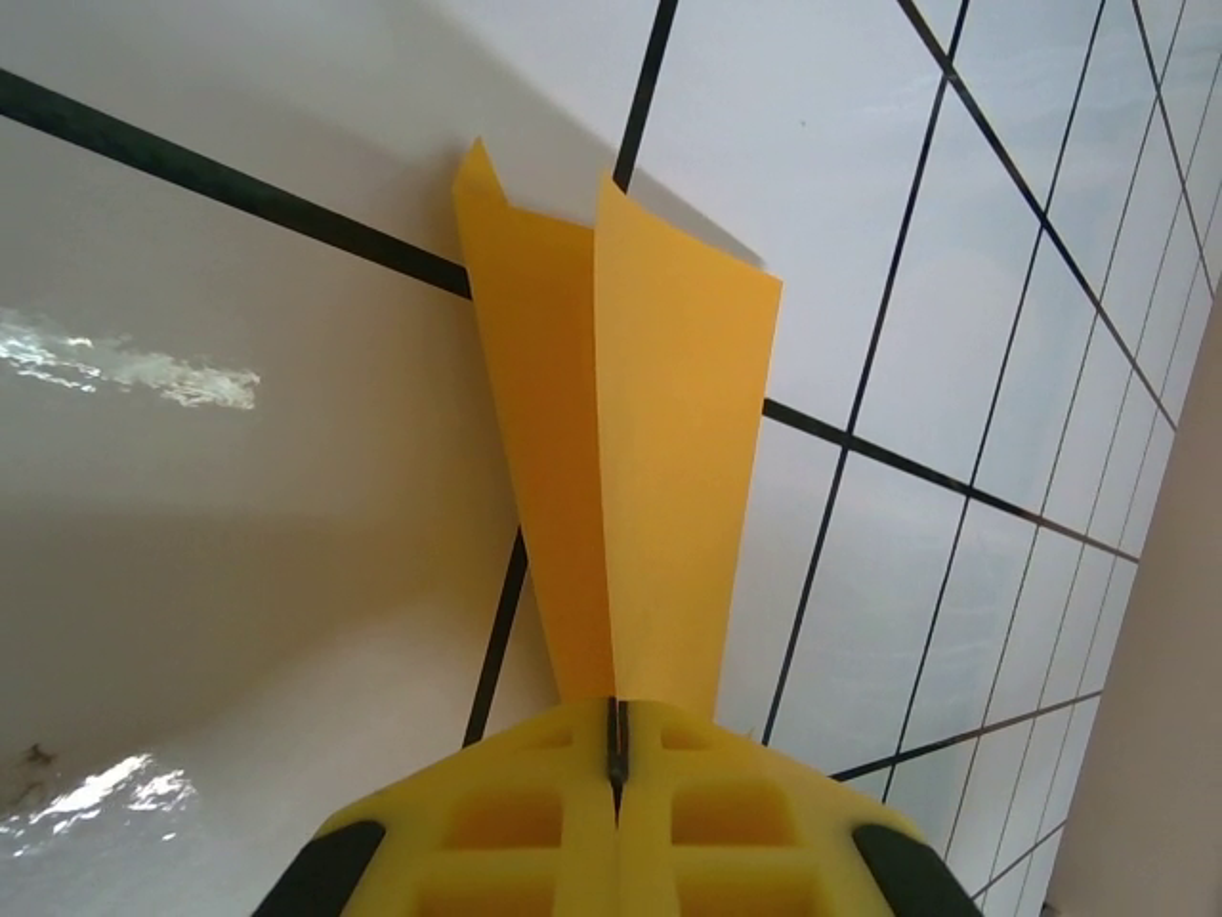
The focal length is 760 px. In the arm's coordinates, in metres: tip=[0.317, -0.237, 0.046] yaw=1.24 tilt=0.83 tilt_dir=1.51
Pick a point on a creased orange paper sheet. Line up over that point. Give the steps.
Creased orange paper sheet: pixel (625, 335)
Where the gripper would land: (449, 639)
Gap right in the image ≈ 0.030 m
Gap up in the image ≈ 0.046 m
Image right, in the arm's axes = (cos(yaw), sin(yaw)) = (cos(1.24), sin(1.24)) = (0.325, 0.946)
Image up, in the arm's axes = (-sin(yaw), cos(yaw)) = (-0.946, 0.325)
Move = gap right * image right + gap up * image up = 0.030 * (0.325, 0.946) + 0.046 * (-0.946, 0.325) = (-0.034, 0.043) m
New position = tip + move = (0.317, -0.237) + (-0.034, 0.043) = (0.283, -0.194) m
Distance to move = sqrt((-0.034)^2 + 0.043^2) = 0.055 m
Already lined up (within 0.02 m)? 0.055 >= 0.02, so no
